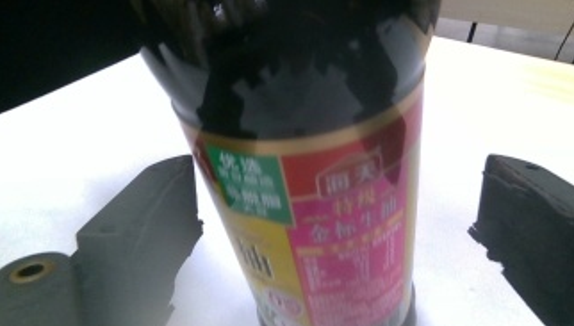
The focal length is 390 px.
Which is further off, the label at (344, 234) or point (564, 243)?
I think the label at (344, 234).

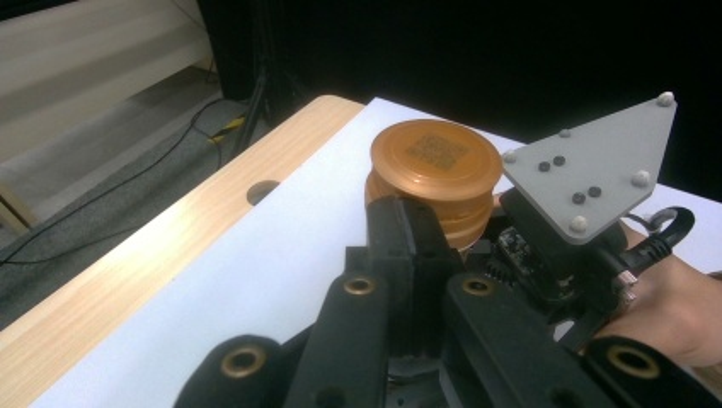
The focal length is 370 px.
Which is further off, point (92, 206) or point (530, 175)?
I think point (92, 206).

